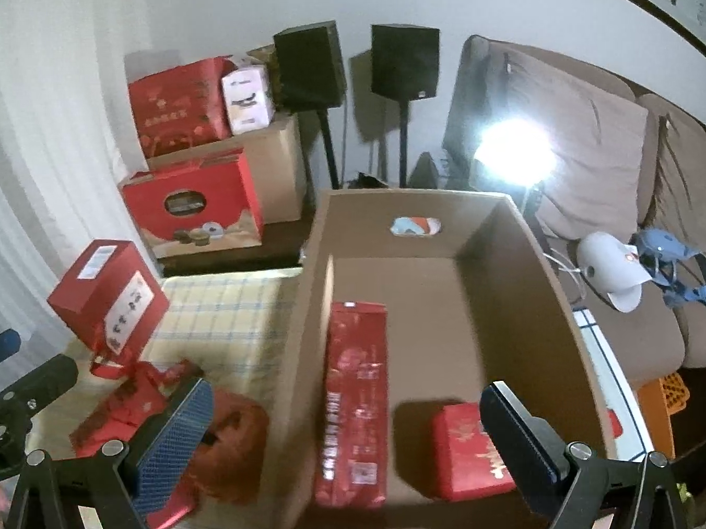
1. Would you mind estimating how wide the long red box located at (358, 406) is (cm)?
5.5
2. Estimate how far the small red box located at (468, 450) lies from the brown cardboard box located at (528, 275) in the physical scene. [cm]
19.6
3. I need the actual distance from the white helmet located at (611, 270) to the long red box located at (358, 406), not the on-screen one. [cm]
68.0
